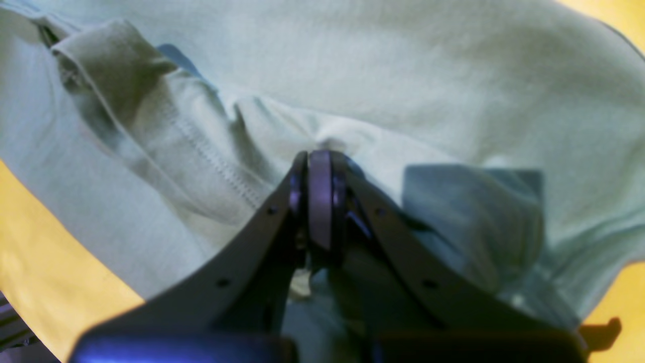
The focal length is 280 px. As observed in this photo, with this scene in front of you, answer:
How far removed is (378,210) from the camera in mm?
88

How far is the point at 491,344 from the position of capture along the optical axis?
0.124 ft

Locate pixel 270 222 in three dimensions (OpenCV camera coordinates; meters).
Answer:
(-0.016, 0.012, 0.080)

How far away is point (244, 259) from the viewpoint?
6.6 cm

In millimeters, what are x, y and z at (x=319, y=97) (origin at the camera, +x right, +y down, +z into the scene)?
(-2, -40, 132)

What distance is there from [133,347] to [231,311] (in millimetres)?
18

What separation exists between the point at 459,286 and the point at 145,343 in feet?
0.193

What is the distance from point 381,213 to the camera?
0.087 m

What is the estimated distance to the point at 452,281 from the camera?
0.061 m

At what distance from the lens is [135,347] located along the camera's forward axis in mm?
39

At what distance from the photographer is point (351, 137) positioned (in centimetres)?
12.4

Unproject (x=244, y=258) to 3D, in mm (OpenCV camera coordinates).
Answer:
(-19, 19, 67)

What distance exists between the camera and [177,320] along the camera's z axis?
0.050 m

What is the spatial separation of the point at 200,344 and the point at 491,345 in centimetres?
4.0

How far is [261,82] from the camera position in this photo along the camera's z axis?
0.455 ft
